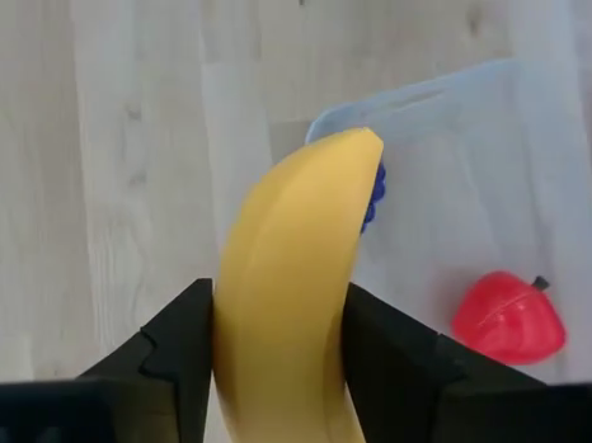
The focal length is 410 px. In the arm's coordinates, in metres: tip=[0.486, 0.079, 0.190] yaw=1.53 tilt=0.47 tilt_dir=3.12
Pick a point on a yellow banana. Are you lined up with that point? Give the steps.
Yellow banana: at (294, 279)
Going straight down, the gripper lands at: (282, 304)
Error right in the picture ≈ 0.001 m
Error up in the picture ≈ 0.006 m
Picture right, in the arm's axes = (cos(yaw), sin(yaw)) = (cos(1.53), sin(1.53)) = (0.041, 0.999)
Picture up, in the arm's axes = (-sin(yaw), cos(yaw)) = (-0.999, 0.041)
Move = error right × picture right + error up × picture up = 0.001 × (0.041, 0.999) + 0.006 × (-0.999, 0.041) = (-0.006, 0.001) m
New position = tip + move = (0.486, 0.079) + (-0.006, 0.001) = (0.480, 0.080) m
Distance to move = √((-0.006)² + 0.001²) = 0.006 m
Lined up (within 0.02 m)? 0.006 < 0.02, so yes
